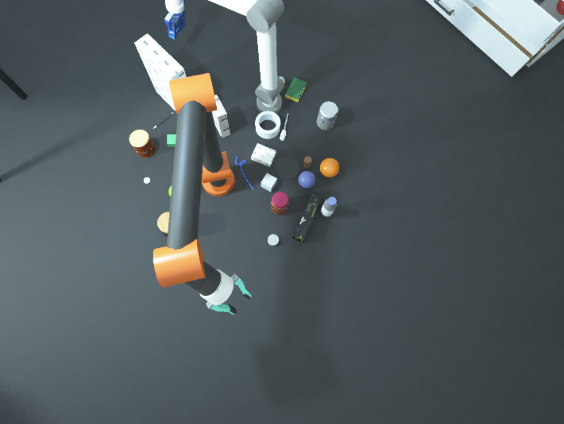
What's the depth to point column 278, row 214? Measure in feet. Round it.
5
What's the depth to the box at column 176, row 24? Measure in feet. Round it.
5
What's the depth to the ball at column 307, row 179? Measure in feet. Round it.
5
